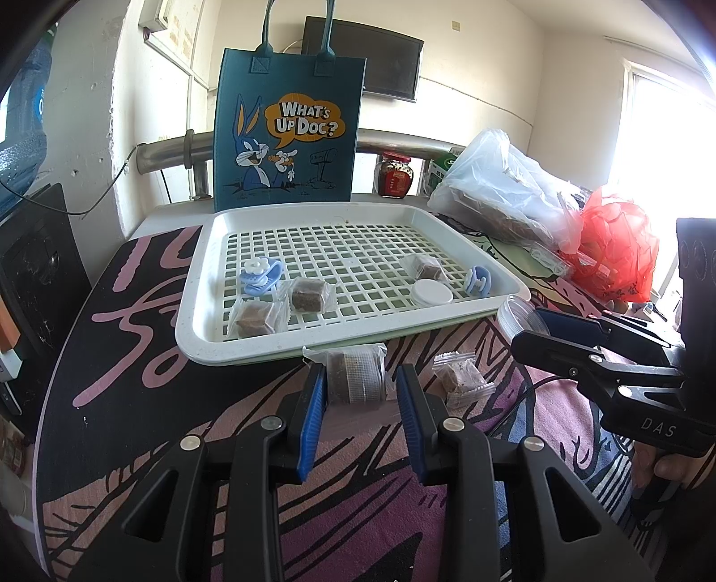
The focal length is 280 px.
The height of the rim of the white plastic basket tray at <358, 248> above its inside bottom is 2.8 cm.
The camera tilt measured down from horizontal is 35 deg.
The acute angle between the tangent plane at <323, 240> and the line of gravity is 88 deg.
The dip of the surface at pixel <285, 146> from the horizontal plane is 84 deg.
